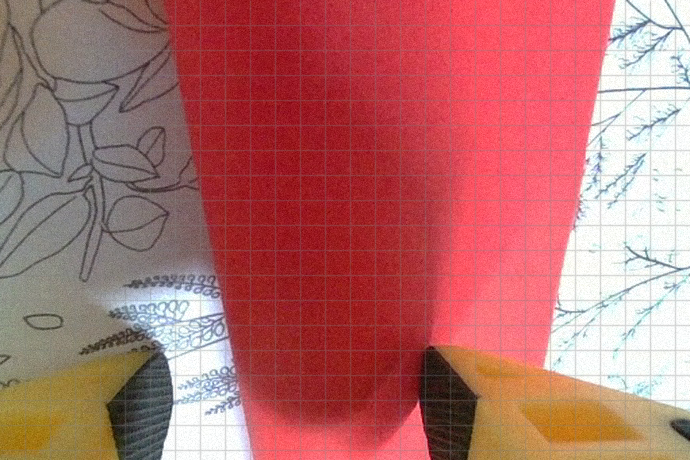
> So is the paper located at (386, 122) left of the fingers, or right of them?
right
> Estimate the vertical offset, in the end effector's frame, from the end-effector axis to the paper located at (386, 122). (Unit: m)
0.043m up
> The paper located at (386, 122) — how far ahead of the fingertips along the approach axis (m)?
0.009m
